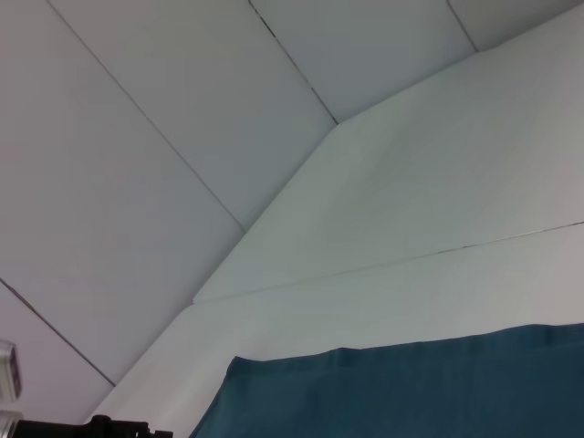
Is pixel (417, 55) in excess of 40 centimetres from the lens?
Yep.
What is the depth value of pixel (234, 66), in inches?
45.6 inches.
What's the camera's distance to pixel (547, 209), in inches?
20.1 inches.
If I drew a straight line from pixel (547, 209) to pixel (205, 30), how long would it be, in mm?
831 millimetres.
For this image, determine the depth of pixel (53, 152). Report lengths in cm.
90.9 centimetres.
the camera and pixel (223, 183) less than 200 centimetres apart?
Yep.
